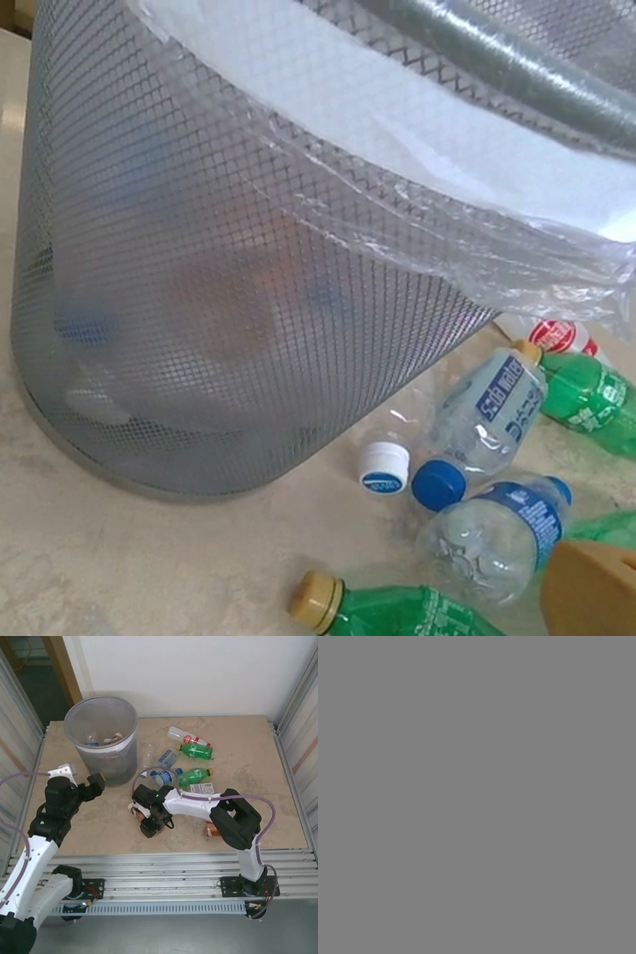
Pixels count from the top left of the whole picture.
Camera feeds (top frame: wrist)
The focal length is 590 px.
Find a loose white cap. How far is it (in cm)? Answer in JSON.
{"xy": [382, 469], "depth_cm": 36.3}
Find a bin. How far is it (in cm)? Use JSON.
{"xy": [217, 302], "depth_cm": 19.8}
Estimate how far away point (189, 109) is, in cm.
14.9
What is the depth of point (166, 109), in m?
0.154
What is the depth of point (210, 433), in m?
0.276
